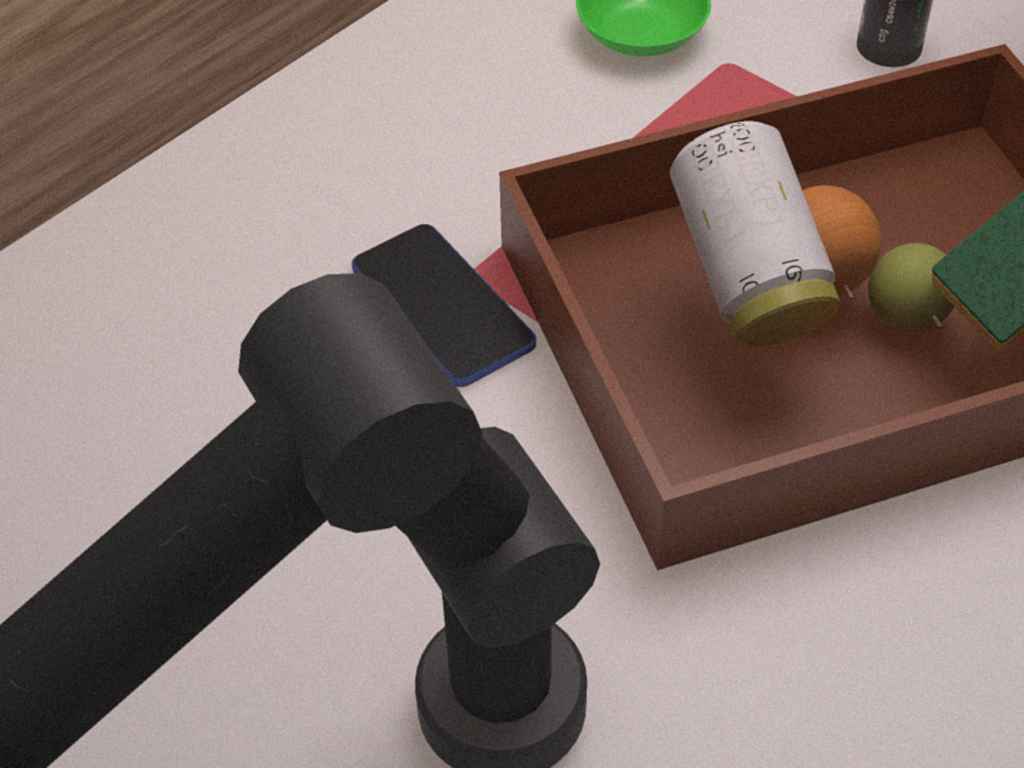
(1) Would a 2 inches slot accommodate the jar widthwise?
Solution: no
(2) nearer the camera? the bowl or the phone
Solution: the phone
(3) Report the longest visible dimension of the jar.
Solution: 6 inches
